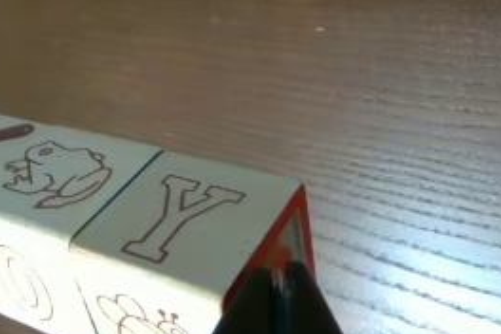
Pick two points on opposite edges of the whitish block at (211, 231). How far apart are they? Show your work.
True span ≈ 4.0 cm
Endpoints: (99, 333), (272, 177)
Span in pixels = √((272 - 99)² + (333 - 177)²) = 233 px
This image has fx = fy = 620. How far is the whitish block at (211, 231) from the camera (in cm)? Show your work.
Depth = focal length · true span / span in pixels = 620 · 4.0 / 233 = 10.6 cm
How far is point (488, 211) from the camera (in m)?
0.213
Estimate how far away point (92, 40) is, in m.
0.303
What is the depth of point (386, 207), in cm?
23.2
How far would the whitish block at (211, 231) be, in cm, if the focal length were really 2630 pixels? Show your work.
Depth = focal length · true span / span in pixels = 2630 · 4.0 / 233 = 45.2 cm
